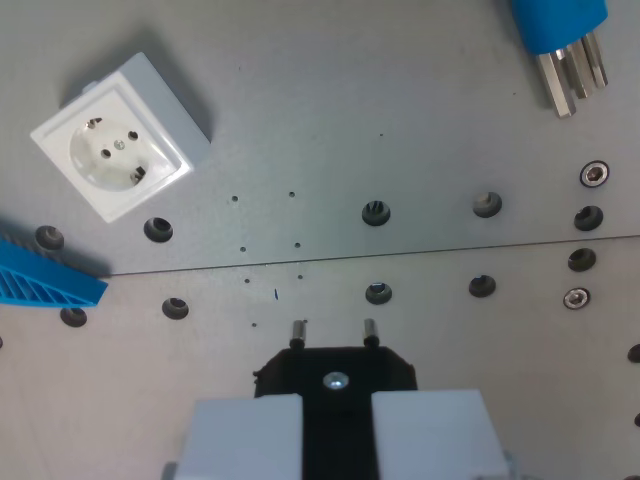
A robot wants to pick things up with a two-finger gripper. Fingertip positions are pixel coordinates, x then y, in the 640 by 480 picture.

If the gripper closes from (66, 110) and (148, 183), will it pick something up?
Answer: No

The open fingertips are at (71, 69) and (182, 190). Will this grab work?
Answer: Yes

